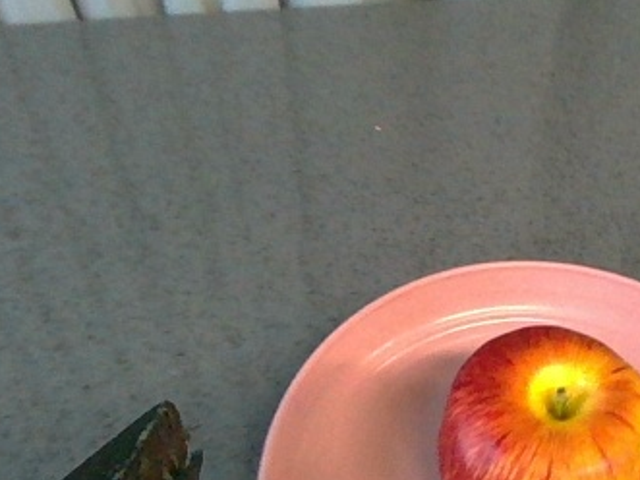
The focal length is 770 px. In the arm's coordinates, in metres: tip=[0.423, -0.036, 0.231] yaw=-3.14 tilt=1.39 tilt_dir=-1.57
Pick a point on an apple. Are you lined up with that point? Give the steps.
Apple: at (553, 446)
Spot straight below the gripper: below the picture
Error right in the picture ≈ 0.030 m
Error up in the picture ≈ 0.068 m
Picture right, in the arm's axes = (cos(yaw), sin(yaw)) = (cos(-3.14), sin(-3.14)) = (-1.000, -0.002)
Picture up, in the arm's axes = (-sin(yaw), cos(yaw)) = (0.002, -1.000)
Move = error right * picture right + error up * picture up = 0.030 * (-1.000, -0.002) + 0.068 * (0.002, -1.000) = (-0.030, -0.068) m
New position = tip + move = (0.423, -0.036) + (-0.030, -0.068) = (0.393, -0.104) m
Distance to move = sqrt((-0.030)^2 + (-0.068)^2) = 0.074 m
Lined up (within 0.02 m)? 0.074 >= 0.02, so no
